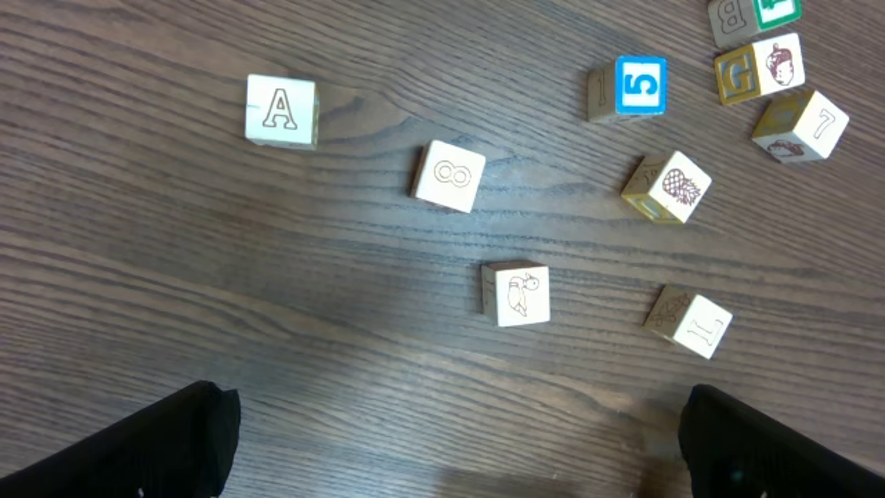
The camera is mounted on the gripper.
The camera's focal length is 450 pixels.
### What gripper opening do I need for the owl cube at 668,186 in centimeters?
3.9

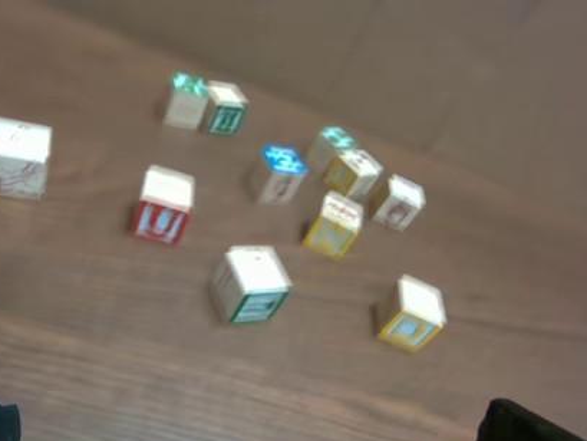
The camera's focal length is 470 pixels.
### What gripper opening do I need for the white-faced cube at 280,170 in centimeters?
3.5

